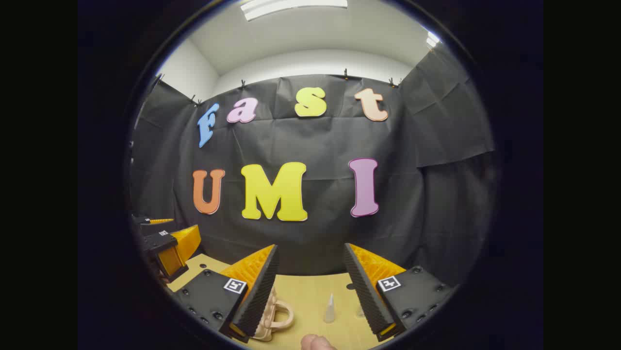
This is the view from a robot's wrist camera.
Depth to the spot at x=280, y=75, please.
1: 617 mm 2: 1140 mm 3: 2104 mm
2: 1140 mm
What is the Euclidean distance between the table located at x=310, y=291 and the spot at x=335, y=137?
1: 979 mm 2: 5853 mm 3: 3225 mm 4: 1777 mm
1: 979 mm
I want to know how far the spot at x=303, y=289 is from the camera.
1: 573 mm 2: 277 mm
1: 573 mm
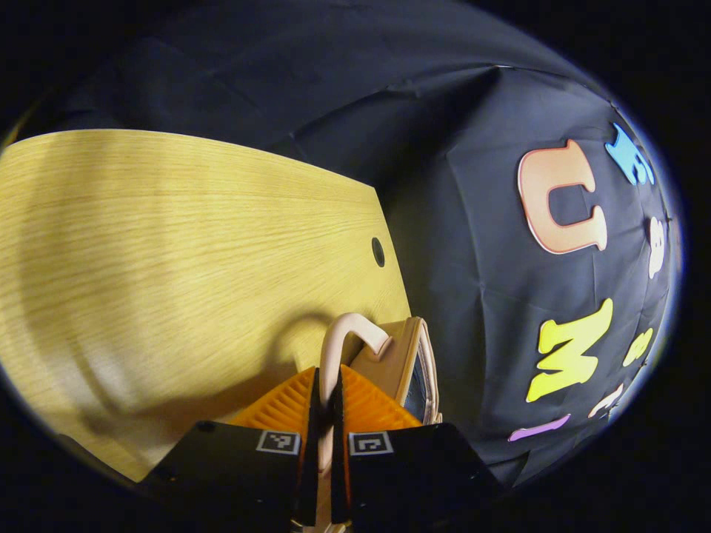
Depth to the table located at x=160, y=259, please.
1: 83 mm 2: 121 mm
1: 83 mm
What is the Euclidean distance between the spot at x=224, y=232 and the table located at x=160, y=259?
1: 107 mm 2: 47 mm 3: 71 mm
2: 47 mm
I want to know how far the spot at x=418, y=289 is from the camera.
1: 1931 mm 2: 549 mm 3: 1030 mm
2: 549 mm
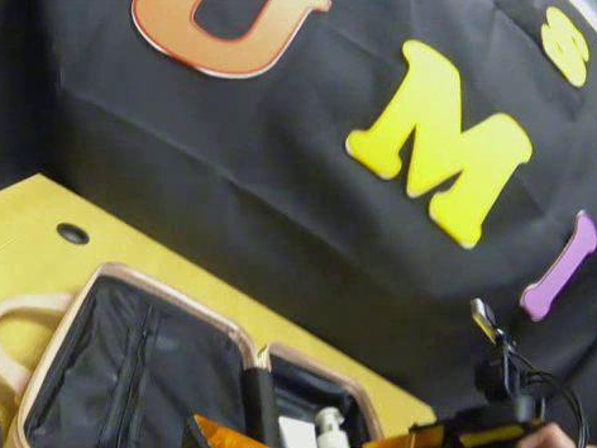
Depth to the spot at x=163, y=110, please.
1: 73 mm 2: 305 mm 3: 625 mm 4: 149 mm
3: 625 mm
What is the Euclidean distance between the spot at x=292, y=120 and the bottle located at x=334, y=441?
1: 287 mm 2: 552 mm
2: 552 mm
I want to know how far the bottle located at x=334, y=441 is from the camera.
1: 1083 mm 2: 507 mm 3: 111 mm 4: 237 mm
2: 507 mm
